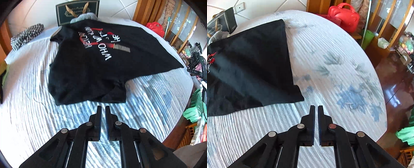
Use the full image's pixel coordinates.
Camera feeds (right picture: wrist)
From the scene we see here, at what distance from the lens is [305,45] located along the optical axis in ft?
0.85

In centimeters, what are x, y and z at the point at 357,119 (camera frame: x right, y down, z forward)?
(9.4, 7.2, 15.6)

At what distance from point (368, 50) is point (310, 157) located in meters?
1.35

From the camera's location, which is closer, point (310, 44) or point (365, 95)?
point (365, 95)

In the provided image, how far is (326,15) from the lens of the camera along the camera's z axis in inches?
24.27

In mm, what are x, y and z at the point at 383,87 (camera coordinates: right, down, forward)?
(1214, 61, 1186)

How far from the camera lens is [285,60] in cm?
22.0

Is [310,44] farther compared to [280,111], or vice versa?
[310,44]

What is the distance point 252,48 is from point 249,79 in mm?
128

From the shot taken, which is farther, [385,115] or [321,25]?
[321,25]

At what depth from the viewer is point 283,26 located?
0.32 m

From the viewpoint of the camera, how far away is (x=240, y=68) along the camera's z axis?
181mm

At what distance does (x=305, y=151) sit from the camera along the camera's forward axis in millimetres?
123

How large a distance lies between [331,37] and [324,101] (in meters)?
0.24

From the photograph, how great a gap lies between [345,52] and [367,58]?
86mm

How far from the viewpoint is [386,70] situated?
56.40 inches

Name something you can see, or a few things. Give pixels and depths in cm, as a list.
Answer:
- T-shirt (246, 72): 17.8 cm
- red bag (344, 17): 58.6 cm

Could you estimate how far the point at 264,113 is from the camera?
0.15 m
